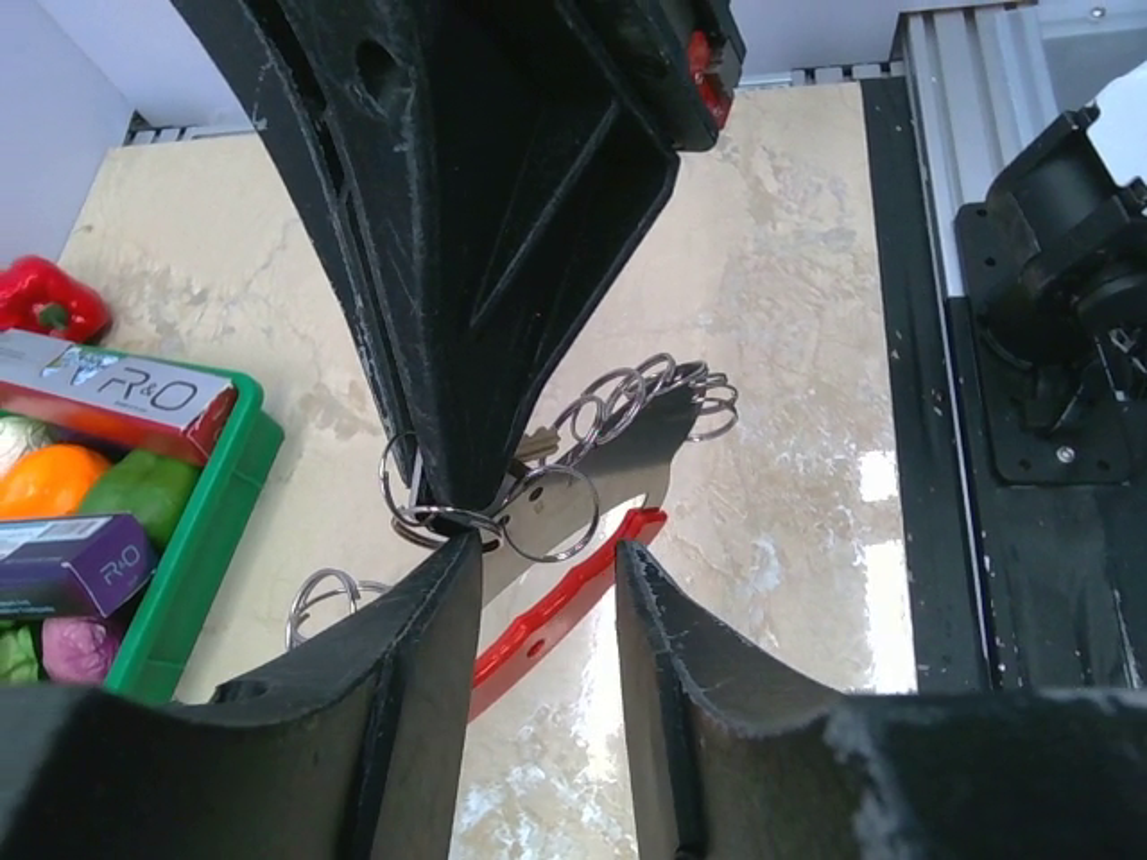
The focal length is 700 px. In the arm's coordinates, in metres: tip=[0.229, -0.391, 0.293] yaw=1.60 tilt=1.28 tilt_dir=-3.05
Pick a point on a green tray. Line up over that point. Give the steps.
Green tray: at (165, 627)
Spot straight below the gripper: (670, 681)
Error right in the image ≈ -0.302 m
Error up in the image ≈ 0.032 m
Image right, in the arm's axes = (cos(yaw), sin(yaw)) = (cos(1.60), sin(1.60)) = (-0.029, 1.000)
Image up, in the arm's axes = (-sin(yaw), cos(yaw)) = (-1.000, -0.029)
Move = error right × image right + error up × image up = -0.302 × (-0.029, 1.000) + 0.032 × (-1.000, -0.029) = (-0.023, -0.303) m
Goal = tip + move = (0.229, -0.391) + (-0.023, -0.303) = (0.206, -0.694) m
Distance to move = √((-0.023)² + (-0.303)²) = 0.304 m
Lined up already (within 0.02 m)? 0.304 ≥ 0.02, so no
